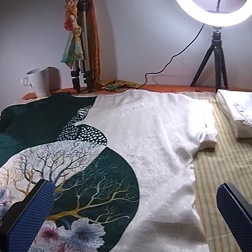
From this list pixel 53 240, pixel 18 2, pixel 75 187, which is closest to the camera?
pixel 53 240

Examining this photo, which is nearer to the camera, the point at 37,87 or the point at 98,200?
the point at 98,200

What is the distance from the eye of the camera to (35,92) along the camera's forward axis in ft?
2.24

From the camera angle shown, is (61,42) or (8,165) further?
(61,42)

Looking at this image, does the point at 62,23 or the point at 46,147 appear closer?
the point at 46,147

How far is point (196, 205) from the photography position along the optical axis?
264 mm

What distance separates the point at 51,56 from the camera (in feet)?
2.22

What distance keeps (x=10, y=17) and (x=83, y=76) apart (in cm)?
42.6

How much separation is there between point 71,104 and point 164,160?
0.32 meters

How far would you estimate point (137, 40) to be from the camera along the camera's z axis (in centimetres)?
61.6

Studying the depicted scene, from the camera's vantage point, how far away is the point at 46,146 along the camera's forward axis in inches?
15.24

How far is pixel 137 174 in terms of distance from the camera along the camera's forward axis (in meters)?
0.33

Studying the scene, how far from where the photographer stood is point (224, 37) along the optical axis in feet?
1.84

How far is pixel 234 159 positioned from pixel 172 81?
393 millimetres

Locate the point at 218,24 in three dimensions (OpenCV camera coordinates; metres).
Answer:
(0.267, -0.297, 0.476)

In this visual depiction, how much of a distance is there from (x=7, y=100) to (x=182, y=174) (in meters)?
0.84

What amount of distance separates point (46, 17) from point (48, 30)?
5.3 centimetres

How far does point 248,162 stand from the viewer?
0.34 metres

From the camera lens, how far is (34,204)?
0.09 m

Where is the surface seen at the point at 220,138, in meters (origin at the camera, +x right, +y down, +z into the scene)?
(0.218, 0.028, 0.416)

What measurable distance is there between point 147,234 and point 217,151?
244 millimetres

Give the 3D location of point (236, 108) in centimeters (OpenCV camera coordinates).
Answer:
(26.4, -4.2, 41.7)

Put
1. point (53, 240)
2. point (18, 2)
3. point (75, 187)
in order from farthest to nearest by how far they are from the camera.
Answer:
point (18, 2) → point (75, 187) → point (53, 240)
